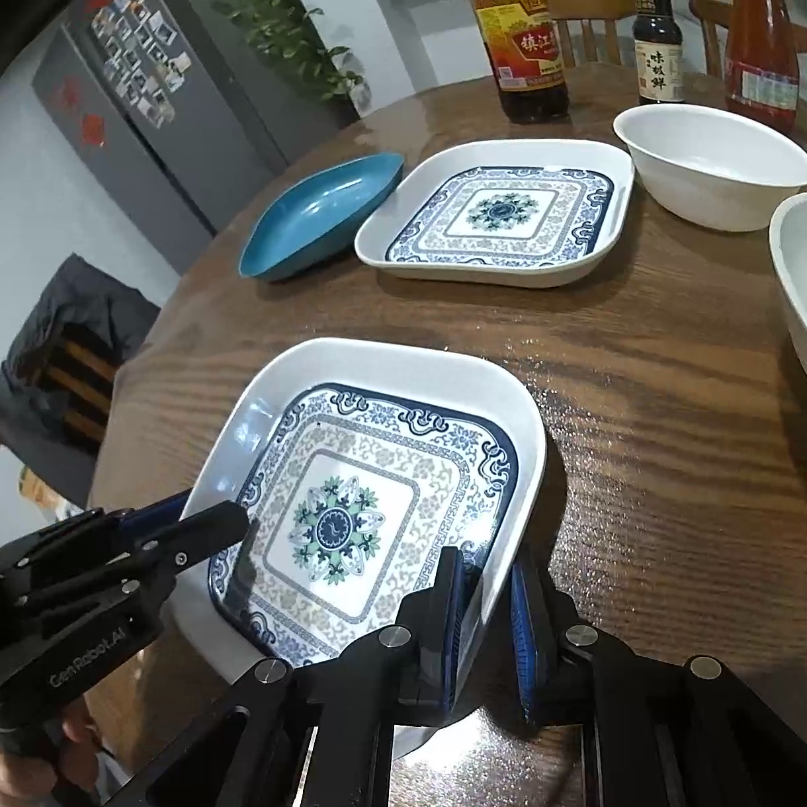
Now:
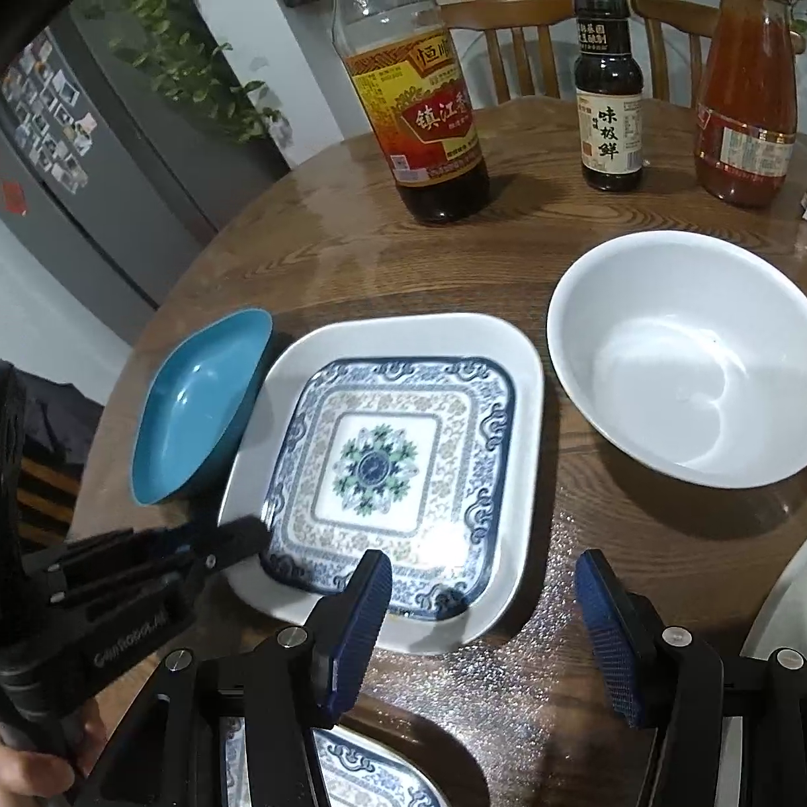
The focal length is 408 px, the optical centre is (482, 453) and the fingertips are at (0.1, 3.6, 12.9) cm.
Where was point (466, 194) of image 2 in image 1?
[551, 108]
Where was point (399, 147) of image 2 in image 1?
[507, 60]
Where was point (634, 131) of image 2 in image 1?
[676, 71]
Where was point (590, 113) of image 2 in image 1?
[644, 56]
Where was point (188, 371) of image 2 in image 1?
[312, 197]
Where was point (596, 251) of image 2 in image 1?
[646, 108]
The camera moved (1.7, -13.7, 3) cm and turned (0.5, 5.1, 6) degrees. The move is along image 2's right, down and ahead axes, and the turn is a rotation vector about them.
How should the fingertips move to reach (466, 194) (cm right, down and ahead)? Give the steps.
Match in image 1: (551, 108)
Lens distortion: too large to triangulate
Estimated depth: about 23.2 cm
Right of the camera: about -1.1 cm
Down from the camera: about -17.2 cm
From the fingertips = (right, down, depth) - fingertips = (-1.1, -17.2, 23.2) - (0.1, 3.6, 12.9) = (-1.2, -20.8, 10.3) cm
If I closed now, would that point be between the fingertips? no
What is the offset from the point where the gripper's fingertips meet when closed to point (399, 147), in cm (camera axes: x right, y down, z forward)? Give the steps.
Match in image 1: (507, 60)
Lens distortion: too large to triangulate
Estimated depth: about 19.1 cm
Right of the camera: about -5.0 cm
Down from the camera: about -18.4 cm
From the fingertips = (right, down, depth) - fingertips = (-5.0, -18.4, 19.1) - (0.1, 3.6, 12.9) = (-5.1, -22.0, 6.2) cm
If I closed now, would that point be between the fingertips? no
